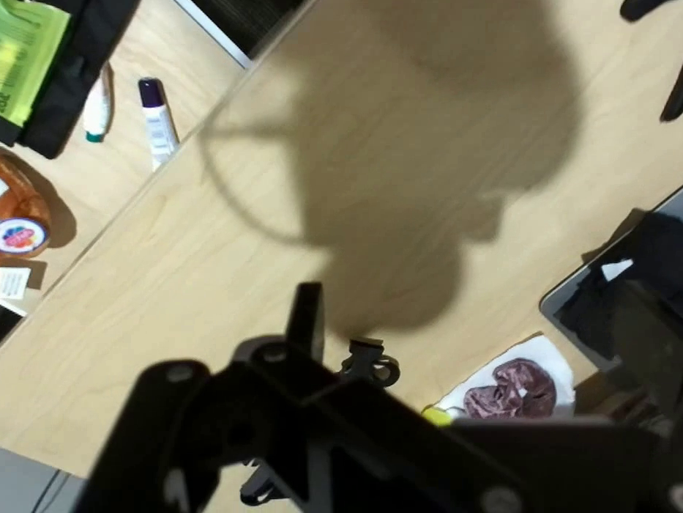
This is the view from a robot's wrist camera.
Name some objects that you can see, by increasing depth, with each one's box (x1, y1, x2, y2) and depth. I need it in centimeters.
white glue stick: [83, 63, 113, 143], 43.7 cm
white glue stick: [138, 78, 179, 171], 45.3 cm
purple scrunchie: [463, 358, 556, 418], 59.0 cm

